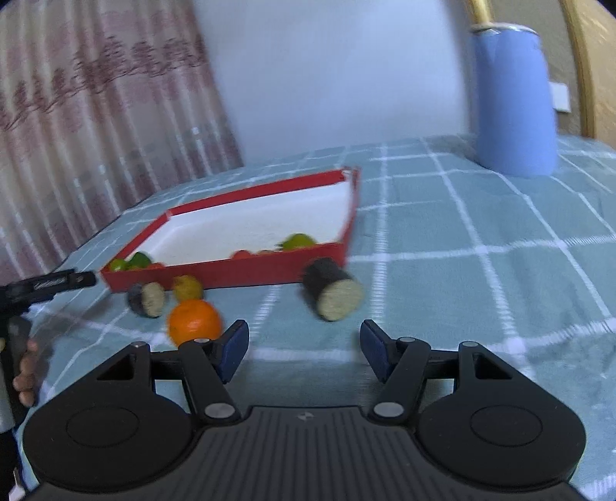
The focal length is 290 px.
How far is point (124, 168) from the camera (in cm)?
100.9
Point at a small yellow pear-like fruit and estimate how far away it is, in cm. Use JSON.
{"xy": [188, 287], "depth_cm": 24.4}
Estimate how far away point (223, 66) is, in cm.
116.2
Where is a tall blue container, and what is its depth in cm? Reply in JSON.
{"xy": [514, 96], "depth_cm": 26.9}
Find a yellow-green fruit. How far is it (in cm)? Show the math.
Pixel: (298, 242)
Endpoints: (280, 244), (312, 238)
Apparent size = √((312 - 280)² + (244 - 238)²) = 33 px
Actual size ≈ 2.8 cm
Depth = focal length × actual size / apparent size = 290 × 2.8 / 33 = 24.6 cm
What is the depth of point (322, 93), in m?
1.053
